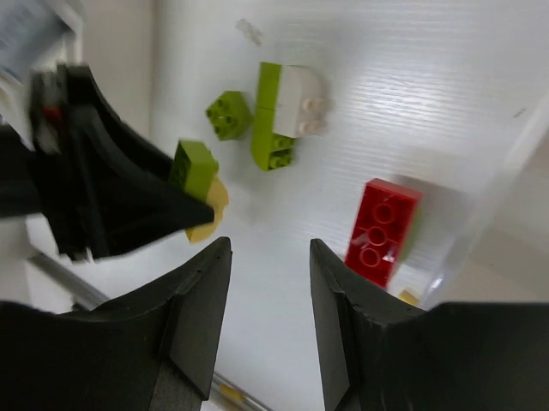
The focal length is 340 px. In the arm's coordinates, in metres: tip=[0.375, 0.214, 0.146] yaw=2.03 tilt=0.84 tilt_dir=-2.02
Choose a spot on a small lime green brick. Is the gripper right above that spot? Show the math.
Small lime green brick: at (229, 116)
Going straight down, the gripper lands at: (372, 195)
Error right in the picture ≈ -0.119 m
Error up in the picture ≈ 0.058 m
Picture right, in the arm's axes = (cos(yaw), sin(yaw)) = (cos(2.03), sin(2.03)) = (-0.443, 0.896)
Picture up, in the arm's axes = (-sin(yaw), cos(yaw)) = (-0.896, -0.443)
Move = error right · picture right + error up · picture up = -0.119 · (-0.443, 0.896) + 0.058 · (-0.896, -0.443) = (0.001, -0.132) m
Goal = tip + move = (0.375, 0.214) + (0.001, -0.132) = (0.376, 0.082) m
Distance to move = √(0.001² + (-0.132)²) = 0.132 m
Lined up (within 0.02 m)? 0.132 ≥ 0.02, so no
